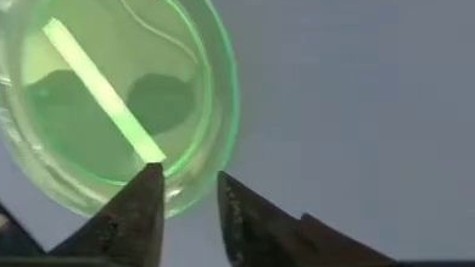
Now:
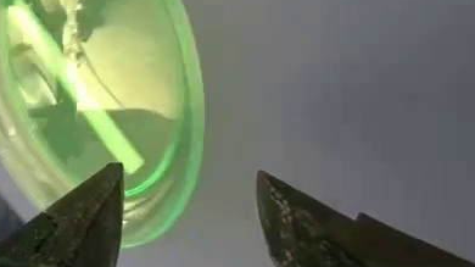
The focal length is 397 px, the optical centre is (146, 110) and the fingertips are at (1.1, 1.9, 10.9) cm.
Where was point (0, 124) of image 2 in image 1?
[23, 135]
